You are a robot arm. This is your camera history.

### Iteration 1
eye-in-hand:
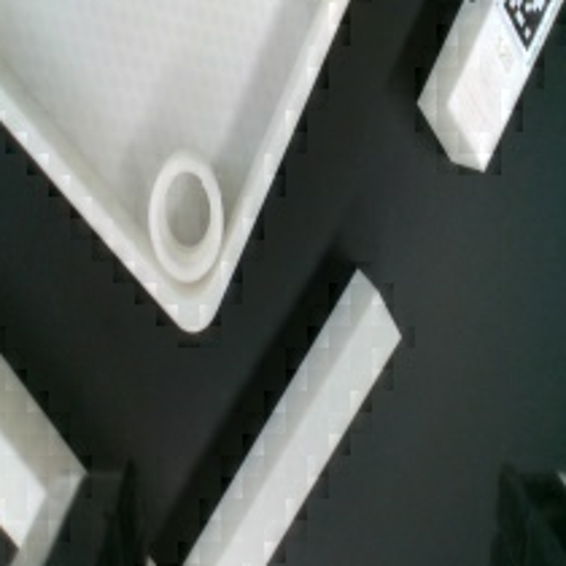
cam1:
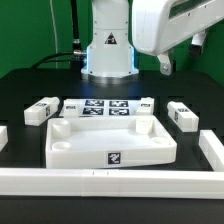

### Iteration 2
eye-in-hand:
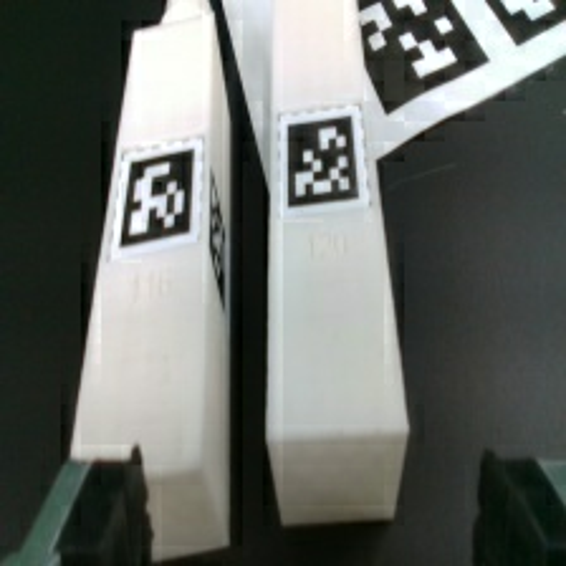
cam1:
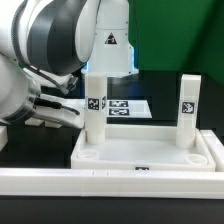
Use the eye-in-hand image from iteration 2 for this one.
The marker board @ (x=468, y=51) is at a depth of 17.3 centimeters.
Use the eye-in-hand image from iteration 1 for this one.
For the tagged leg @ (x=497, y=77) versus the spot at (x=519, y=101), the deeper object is the spot at (x=519, y=101).
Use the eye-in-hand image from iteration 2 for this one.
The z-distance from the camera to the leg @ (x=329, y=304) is 9.8 centimeters.
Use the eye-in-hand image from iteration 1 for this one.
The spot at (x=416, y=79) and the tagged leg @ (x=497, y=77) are 4.1 centimeters apart.
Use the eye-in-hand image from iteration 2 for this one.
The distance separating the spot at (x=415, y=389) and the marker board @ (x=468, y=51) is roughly 9.9 centimeters.
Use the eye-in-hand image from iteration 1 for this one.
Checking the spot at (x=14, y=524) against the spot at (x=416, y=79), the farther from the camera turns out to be the spot at (x=416, y=79).
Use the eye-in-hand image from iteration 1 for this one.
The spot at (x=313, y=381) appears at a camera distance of 22.9 centimeters.
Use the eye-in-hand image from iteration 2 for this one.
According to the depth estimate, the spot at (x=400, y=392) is 8.8 centimeters from the camera.
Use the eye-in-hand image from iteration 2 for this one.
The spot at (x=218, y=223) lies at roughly 12.8 centimeters from the camera.
